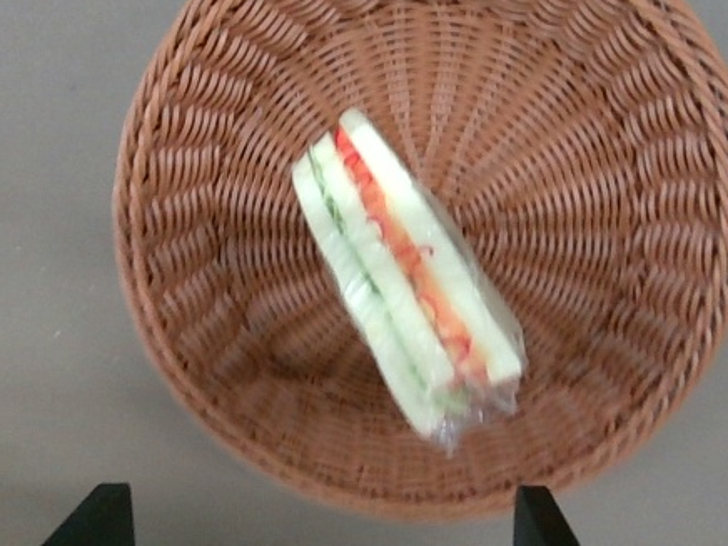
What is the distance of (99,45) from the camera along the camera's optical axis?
0.34 metres

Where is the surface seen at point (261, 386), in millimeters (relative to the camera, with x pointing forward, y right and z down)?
(351, -55, 62)

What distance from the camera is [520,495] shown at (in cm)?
13.8

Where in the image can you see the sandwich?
[406, 288]

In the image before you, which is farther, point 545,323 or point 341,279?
point 545,323

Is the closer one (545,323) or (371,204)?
(371,204)

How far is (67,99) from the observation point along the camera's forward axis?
34.4 centimetres

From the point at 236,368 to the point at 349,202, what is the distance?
120 millimetres

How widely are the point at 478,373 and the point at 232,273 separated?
16.6 centimetres

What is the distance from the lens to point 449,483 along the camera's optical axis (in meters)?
0.34

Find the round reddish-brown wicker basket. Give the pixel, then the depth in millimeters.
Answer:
(207,79), 299 millimeters

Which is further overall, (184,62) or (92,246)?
(92,246)

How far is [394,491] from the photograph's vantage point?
338 mm

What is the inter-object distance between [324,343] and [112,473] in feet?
0.54

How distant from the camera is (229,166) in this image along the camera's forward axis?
1.106ft

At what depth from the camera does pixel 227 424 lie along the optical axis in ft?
1.07

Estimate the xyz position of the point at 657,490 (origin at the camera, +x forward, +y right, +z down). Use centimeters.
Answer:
(38.1, 17.6, 13.1)

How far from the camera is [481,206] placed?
1.073 ft

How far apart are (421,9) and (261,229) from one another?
13.5 cm
